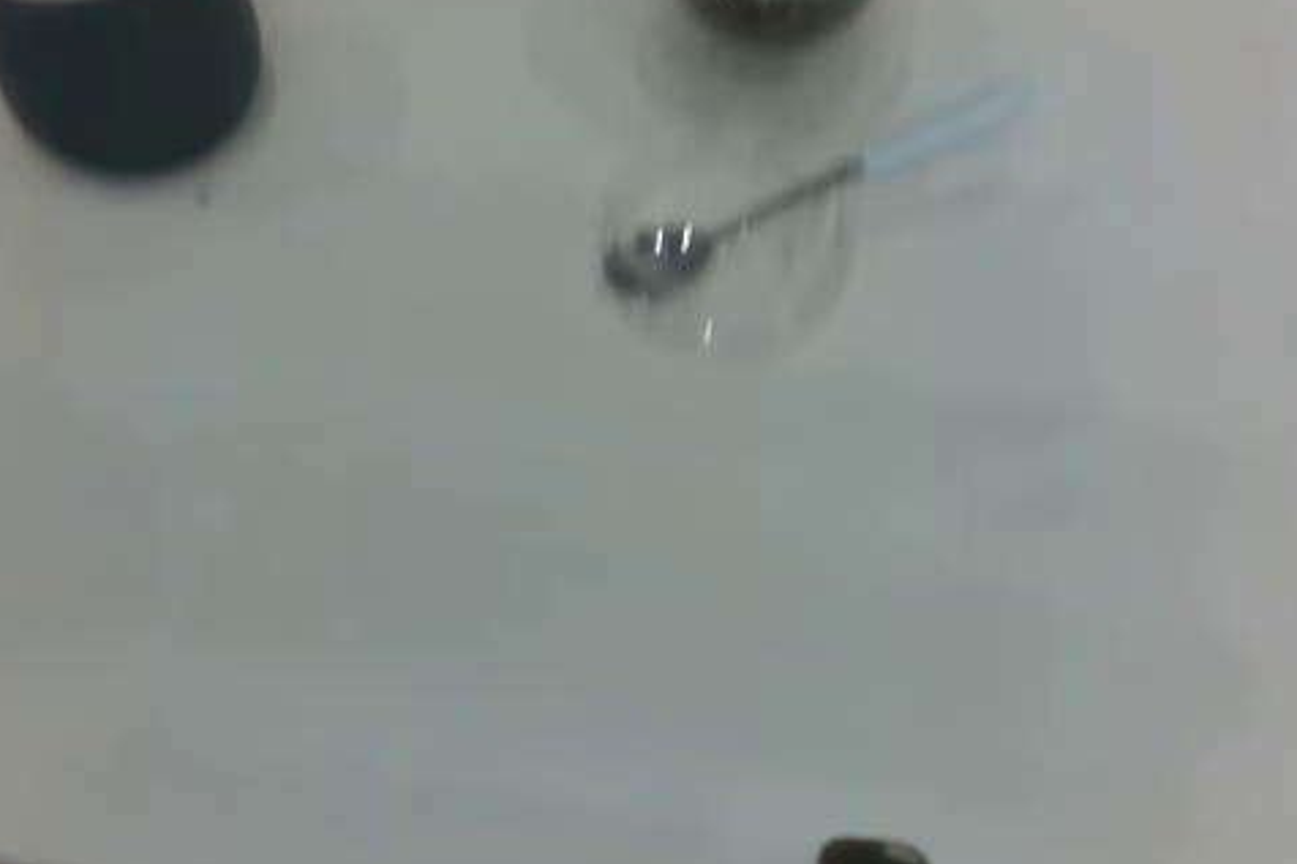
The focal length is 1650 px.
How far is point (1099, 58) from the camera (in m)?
0.609
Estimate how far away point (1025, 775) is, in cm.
48.5
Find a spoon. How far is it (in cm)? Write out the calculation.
Location: (655, 263)
Opposite edges: (611, 283), (1022, 82)
Span in the image = √((1022 - 611)² + (283 - 82)²) = 458 px
Real span ≈ 17.2 cm
Distance = focal length · real span / span in the image = 1650 · 17.2 / 458 = 62.0 cm
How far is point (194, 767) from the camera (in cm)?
49.4
